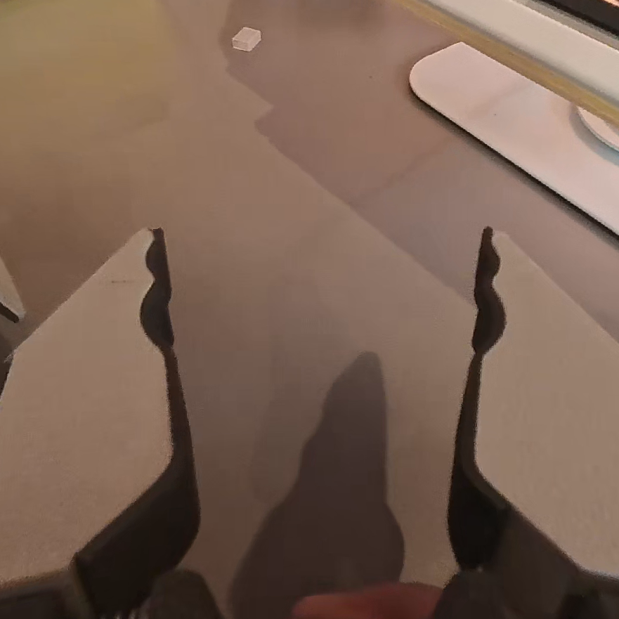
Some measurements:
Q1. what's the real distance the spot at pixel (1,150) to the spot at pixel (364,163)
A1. 17.4 centimeters

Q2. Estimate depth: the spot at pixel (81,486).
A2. 7.2 centimeters

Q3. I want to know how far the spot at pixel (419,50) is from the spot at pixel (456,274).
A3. 17.0 centimeters

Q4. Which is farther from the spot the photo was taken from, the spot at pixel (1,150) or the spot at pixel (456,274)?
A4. the spot at pixel (1,150)

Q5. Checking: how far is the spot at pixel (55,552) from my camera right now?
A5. 6.5 centimeters

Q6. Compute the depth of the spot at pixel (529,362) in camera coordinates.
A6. 9.0 centimeters

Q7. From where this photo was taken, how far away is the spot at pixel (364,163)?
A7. 26.6 centimeters

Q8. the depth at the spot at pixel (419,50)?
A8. 32.4 centimeters

